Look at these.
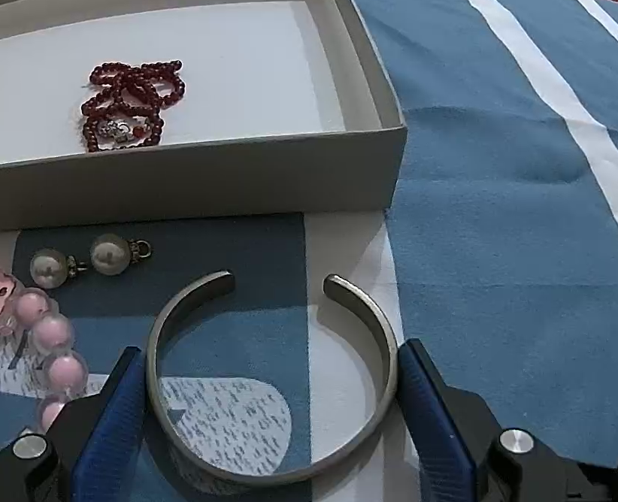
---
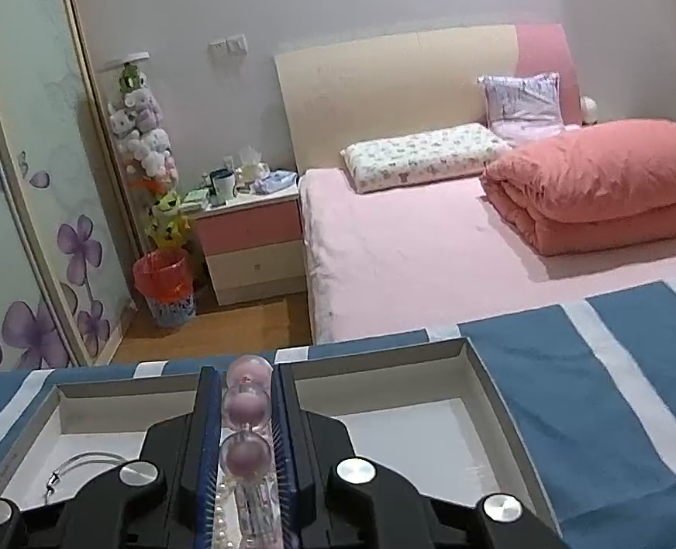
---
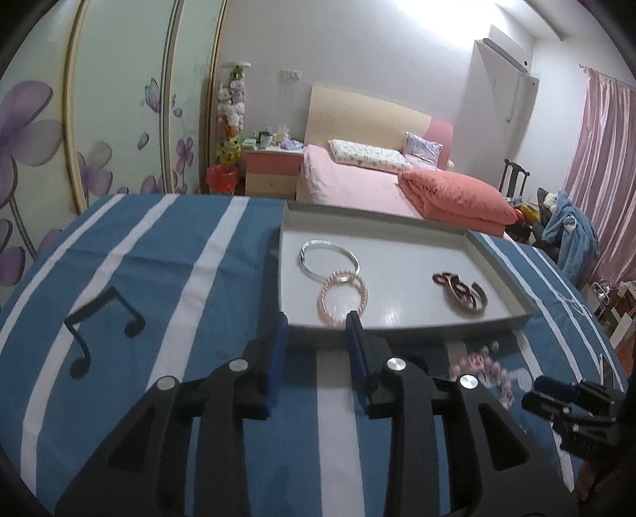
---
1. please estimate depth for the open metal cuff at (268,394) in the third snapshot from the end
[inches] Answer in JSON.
{"estimate_in": 4.8}
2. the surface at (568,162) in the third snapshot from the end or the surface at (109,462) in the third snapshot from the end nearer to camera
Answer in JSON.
{"estimate": "surface at (109,462) in the third snapshot from the end"}
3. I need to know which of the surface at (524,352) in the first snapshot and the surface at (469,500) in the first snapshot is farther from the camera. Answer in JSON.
{"estimate": "surface at (524,352) in the first snapshot"}
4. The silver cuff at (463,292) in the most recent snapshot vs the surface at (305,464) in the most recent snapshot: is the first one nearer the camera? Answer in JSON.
{"estimate": false}
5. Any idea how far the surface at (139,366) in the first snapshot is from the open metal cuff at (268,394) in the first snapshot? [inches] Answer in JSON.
{"estimate_in": 1.4}
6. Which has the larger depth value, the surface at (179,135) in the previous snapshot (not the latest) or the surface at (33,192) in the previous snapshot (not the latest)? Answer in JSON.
{"estimate": "surface at (179,135) in the previous snapshot (not the latest)"}
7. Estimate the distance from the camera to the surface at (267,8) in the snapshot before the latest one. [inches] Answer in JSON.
{"estimate_in": 76.2}
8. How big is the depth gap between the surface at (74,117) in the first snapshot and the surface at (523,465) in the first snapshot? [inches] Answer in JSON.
{"estimate_in": 4.6}
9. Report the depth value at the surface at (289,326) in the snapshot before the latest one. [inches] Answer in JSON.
{"estimate_in": 73.9}
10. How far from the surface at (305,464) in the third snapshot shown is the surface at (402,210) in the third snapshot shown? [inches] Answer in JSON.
{"estimate_in": 51.9}
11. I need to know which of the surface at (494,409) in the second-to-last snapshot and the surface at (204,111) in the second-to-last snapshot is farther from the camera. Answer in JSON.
{"estimate": "surface at (204,111) in the second-to-last snapshot"}
